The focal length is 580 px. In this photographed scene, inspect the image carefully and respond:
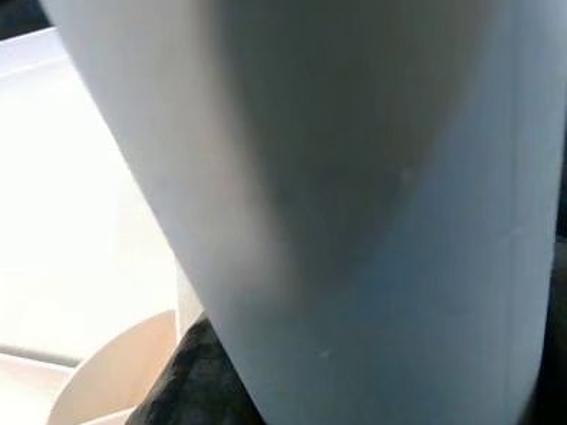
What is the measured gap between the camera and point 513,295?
0.171ft

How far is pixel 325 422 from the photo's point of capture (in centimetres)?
5.8

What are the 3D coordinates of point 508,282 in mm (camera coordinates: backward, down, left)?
(-51, 6, -21)

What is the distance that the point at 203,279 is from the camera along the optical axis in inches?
2.19

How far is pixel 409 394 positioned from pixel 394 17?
0.034m

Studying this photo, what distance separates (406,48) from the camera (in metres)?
0.043

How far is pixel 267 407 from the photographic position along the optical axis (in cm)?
6.2

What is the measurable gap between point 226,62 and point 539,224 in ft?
0.102

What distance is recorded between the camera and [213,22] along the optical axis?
43 mm

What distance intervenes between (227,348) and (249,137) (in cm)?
2.4

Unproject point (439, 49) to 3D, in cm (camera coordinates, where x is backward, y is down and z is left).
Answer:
(-4.3, -1.2, -1.2)

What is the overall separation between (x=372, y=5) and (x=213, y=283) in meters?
0.029

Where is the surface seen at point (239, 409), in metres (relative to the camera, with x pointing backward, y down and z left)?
(-0.063, 0.021, 0.005)

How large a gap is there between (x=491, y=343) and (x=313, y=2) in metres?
0.035

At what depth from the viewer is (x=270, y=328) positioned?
0.176 ft

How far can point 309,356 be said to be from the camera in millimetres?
54

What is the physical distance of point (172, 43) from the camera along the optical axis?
0.149 feet
